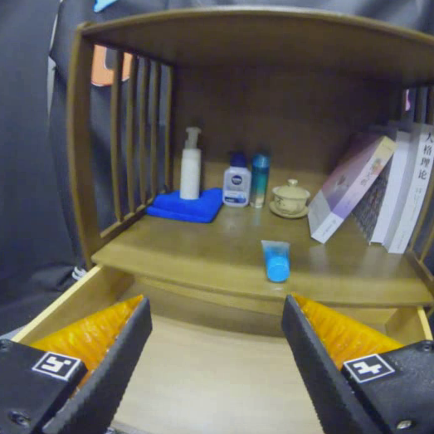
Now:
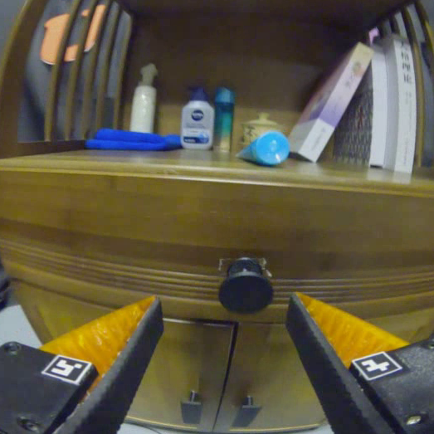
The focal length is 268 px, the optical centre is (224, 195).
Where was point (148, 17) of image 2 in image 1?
[188, 68]
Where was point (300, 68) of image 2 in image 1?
[334, 126]
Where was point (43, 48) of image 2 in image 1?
hidden
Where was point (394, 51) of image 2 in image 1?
[418, 144]
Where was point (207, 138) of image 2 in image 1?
[244, 199]
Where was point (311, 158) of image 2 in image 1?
[321, 241]
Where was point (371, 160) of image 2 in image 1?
[372, 239]
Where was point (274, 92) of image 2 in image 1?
[306, 154]
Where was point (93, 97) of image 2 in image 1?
[147, 166]
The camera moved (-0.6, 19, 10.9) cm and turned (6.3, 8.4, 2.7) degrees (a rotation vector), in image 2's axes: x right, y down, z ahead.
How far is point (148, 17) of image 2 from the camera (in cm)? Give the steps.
In image 1: (188, 68)
Lens distortion: too large to triangulate
Depth ≈ 44.6 cm
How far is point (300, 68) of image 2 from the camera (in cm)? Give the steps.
In image 1: (334, 126)
Lens distortion: too large to triangulate
Depth ≈ 47.0 cm
